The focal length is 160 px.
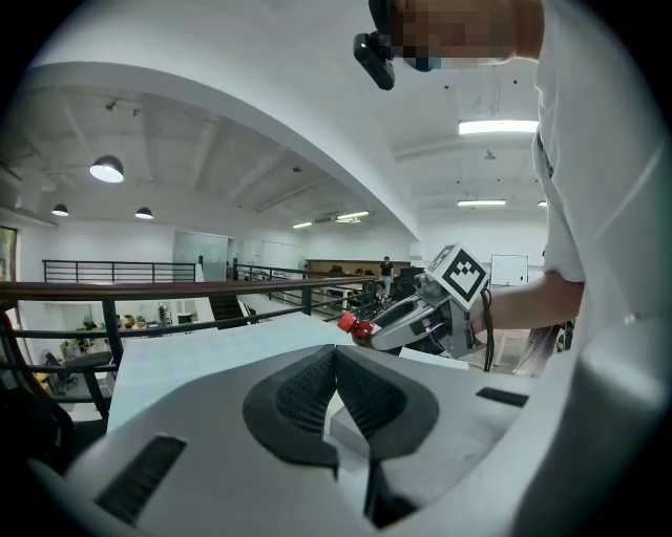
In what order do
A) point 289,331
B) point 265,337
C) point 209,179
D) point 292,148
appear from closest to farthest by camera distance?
point 265,337, point 289,331, point 292,148, point 209,179

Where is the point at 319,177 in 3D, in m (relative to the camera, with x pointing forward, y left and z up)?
(3.932, 0.422, 2.418)

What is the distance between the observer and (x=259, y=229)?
6031mm

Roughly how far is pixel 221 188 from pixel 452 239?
769.1 centimetres

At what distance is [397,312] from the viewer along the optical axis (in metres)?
0.27

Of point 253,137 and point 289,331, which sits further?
point 253,137

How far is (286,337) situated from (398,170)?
3818 mm

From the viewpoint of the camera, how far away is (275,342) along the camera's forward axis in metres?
0.66

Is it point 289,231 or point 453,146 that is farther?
point 289,231

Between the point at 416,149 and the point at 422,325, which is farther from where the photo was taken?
the point at 416,149

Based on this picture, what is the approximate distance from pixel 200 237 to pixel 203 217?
74.5 cm

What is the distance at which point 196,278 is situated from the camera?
4.37 metres

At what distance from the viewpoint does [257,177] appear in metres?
3.92

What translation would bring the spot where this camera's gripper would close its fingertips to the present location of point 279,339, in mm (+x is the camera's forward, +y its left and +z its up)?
(586, 273, -291)

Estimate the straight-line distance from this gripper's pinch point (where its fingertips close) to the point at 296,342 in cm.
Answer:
68.1

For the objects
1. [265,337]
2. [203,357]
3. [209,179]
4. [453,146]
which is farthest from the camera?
[209,179]

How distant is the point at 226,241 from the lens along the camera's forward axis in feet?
17.86

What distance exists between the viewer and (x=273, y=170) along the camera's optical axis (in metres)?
3.62

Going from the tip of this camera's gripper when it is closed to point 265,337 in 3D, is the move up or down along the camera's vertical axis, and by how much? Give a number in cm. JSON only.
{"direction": "down", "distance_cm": 28.6}

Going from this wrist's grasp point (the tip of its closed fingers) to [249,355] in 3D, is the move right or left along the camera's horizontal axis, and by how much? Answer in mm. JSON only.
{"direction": "left", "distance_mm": 342}

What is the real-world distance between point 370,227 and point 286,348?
5.41 metres

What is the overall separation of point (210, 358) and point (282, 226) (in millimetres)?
6467

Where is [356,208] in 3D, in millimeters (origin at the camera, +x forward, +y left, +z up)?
(5440, -751, 2117)

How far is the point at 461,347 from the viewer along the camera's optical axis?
185 mm

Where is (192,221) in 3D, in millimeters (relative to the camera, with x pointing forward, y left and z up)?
(4192, 4823, 1543)

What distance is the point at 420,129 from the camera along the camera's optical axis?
82.19 inches

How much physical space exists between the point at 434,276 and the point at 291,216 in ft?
22.51
